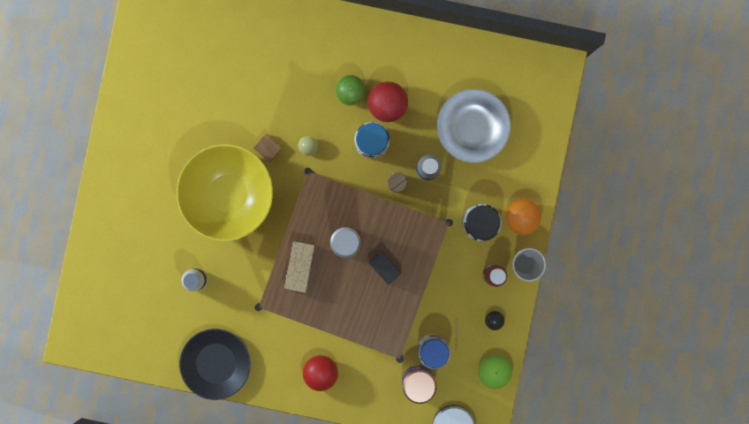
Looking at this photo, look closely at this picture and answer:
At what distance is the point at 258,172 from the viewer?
3.167m

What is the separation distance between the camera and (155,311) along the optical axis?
10.483 ft

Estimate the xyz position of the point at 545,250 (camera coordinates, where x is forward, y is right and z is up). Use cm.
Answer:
(319.7, 34.4, -7.7)

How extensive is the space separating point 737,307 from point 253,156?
4.642 feet

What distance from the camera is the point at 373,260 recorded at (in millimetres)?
2856

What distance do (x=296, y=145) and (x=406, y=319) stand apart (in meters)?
0.504

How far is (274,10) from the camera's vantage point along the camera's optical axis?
3.201m

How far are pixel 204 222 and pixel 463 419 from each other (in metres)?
0.648

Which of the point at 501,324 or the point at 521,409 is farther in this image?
the point at 521,409

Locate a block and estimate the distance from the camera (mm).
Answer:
(384, 268), 2856 mm

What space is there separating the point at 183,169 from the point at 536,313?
115.7 cm

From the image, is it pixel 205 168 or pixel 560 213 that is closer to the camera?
pixel 205 168

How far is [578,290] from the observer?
3.909 m

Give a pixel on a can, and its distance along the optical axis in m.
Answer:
(345,242), 2.751 m

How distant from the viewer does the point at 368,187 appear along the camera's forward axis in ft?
10.491

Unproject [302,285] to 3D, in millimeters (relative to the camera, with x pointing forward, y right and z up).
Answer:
(2854, -129, -133)

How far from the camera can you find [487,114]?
10.482 feet

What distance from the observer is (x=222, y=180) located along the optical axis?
319.4cm
